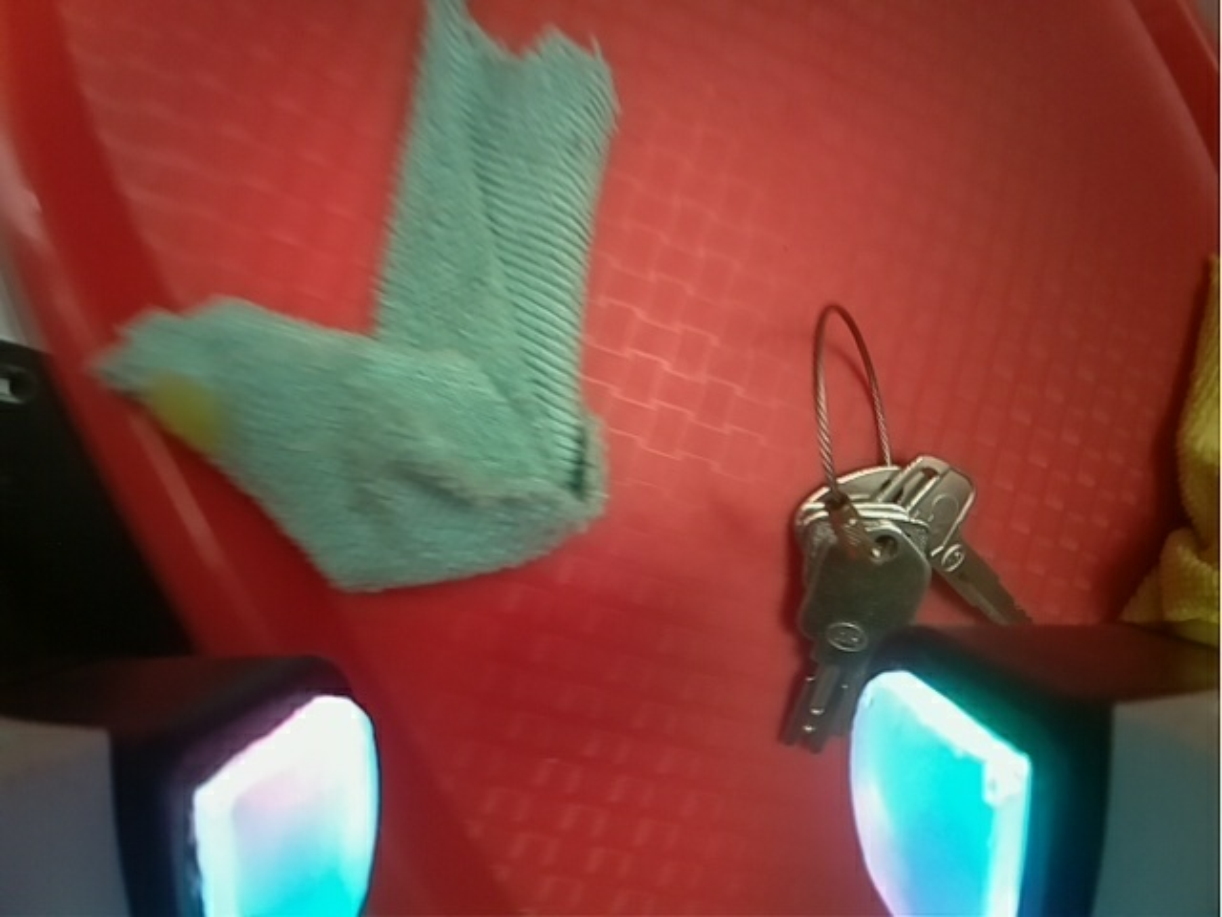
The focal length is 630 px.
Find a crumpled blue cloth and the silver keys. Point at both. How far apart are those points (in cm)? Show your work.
Crumpled blue cloth: pixel (430, 365), depth: about 10.6 cm
Silver keys: pixel (873, 575), depth: about 12.8 cm
Gap across the image: about 9.4 cm
Depth gap = 12.8 - 10.6 = 2.2 cm
Straight-line distance = sqrt(gap across the image^2 + depth gap^2) = sqrt(9.4^2 + 2.2^2) = 9.7 cm
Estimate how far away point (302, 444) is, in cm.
10.3
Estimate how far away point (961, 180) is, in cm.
13.9
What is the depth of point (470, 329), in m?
0.110
